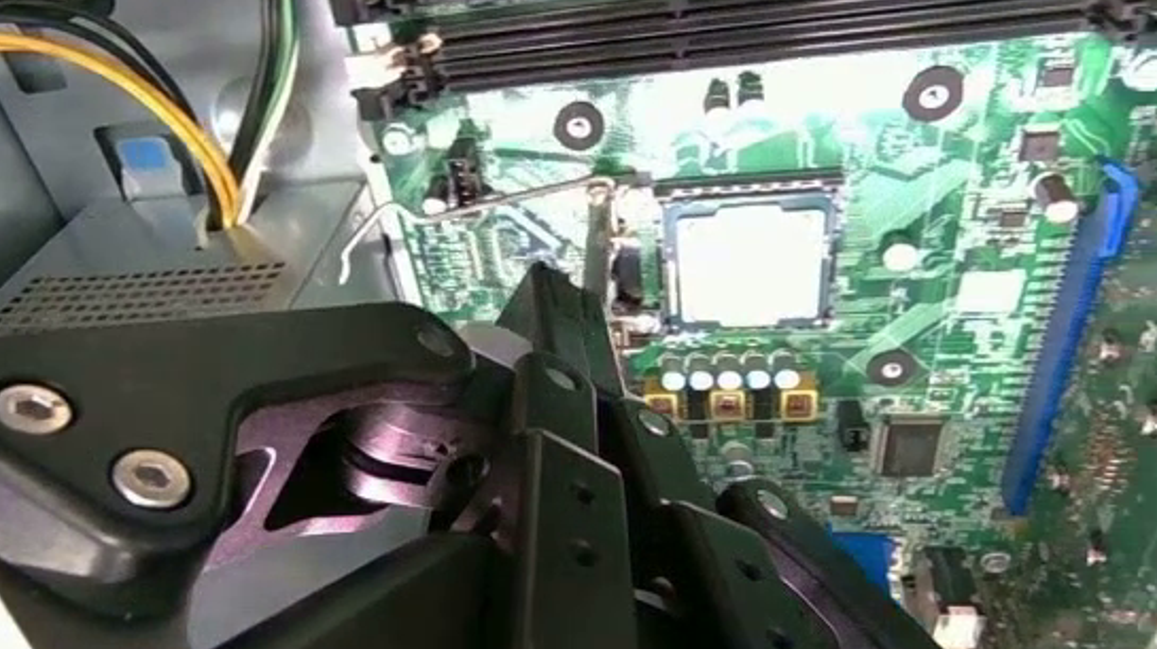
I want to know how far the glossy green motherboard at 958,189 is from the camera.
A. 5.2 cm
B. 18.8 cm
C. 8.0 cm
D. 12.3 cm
B. 18.8 cm
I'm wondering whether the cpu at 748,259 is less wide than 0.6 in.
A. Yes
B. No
B. No
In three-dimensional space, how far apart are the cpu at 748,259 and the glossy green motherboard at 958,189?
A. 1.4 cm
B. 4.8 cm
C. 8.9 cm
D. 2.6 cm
B. 4.8 cm
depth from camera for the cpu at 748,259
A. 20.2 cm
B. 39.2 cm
A. 20.2 cm
